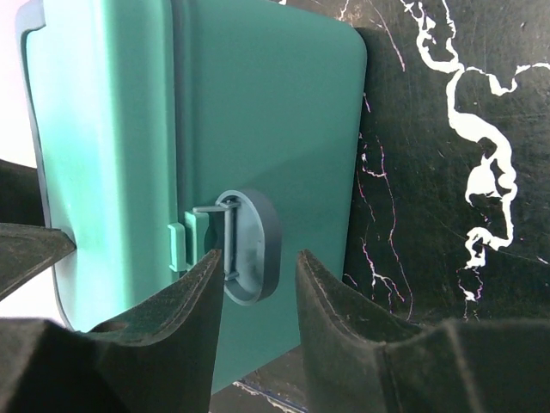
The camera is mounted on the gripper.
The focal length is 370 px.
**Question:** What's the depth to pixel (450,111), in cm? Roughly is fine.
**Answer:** It's 19 cm away.

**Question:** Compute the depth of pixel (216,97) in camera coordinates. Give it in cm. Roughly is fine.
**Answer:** It's about 15 cm away.

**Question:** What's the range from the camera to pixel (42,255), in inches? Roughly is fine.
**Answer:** 7 in.

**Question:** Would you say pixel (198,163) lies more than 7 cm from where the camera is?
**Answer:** yes

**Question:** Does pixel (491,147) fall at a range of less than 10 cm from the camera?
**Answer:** no

